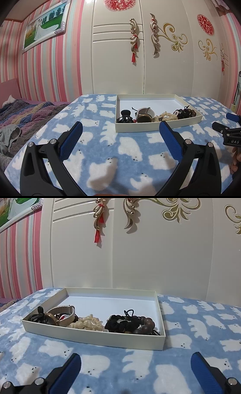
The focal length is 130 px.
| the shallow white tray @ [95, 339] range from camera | 0.23m |
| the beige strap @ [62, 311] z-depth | 0.31m |
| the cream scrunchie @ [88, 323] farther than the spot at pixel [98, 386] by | 0.10m |
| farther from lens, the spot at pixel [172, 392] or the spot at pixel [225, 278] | The spot at pixel [225, 278] |
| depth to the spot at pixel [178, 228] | 0.43m |
